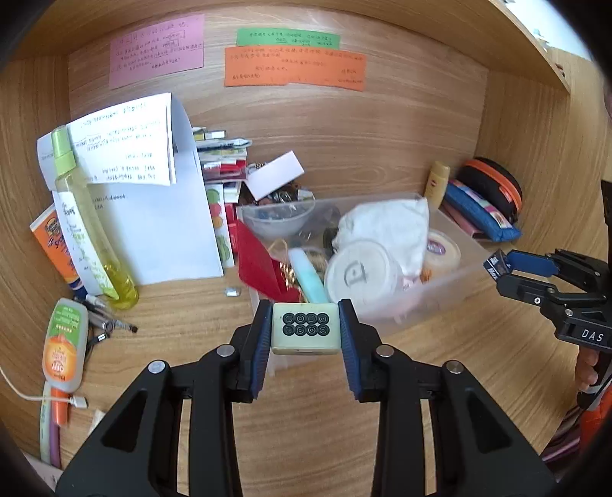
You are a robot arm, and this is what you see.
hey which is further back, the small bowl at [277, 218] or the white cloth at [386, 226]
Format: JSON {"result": "small bowl"}
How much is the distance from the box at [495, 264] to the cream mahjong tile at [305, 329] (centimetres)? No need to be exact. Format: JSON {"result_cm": 16}
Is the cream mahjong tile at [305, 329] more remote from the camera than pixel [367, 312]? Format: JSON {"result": false}
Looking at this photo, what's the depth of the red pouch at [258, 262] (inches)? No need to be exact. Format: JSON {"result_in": 7}
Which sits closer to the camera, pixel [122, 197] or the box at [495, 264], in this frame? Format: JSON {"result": "box at [495, 264]"}
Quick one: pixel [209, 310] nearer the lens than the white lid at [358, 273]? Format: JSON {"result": false}
